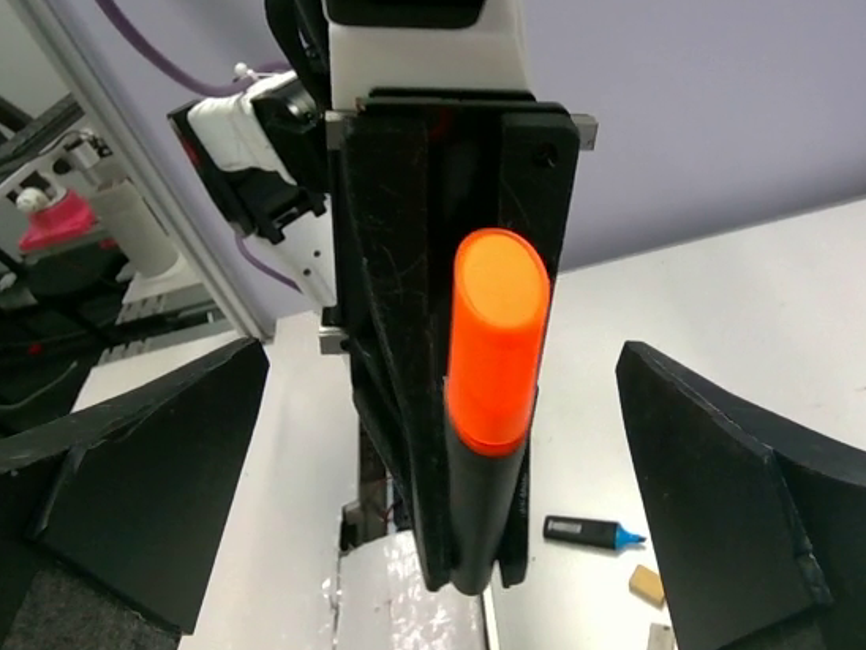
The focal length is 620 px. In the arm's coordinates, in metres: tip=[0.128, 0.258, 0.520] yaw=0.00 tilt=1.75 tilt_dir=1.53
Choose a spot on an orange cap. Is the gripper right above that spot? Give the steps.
Orange cap: at (500, 282)
Spot straight below the gripper: (457, 407)
Error right in the image ≈ 0.021 m
Error up in the image ≈ -0.024 m, ignoring height (the point only appears above the landing spot because of the viewpoint)
Image right, in the arm's axes = (cos(yaw), sin(yaw)) = (cos(0.00), sin(0.00)) = (1.000, 0.000)
Image up, in the arm's axes = (-sin(yaw), cos(yaw)) = (0.000, 1.000)
Move = error right × image right + error up × image up = 0.021 × (1.000, 0.000) + (-0.024) × (0.000, 1.000) = (0.021, -0.024) m
New position = tip + move = (0.128, 0.258) + (0.021, -0.024) = (0.149, 0.234) m
Distance to move = √(0.021² + (-0.024)²) = 0.032 m
Lined up (within 0.02 m)? 0.032 ≥ 0.02, so no
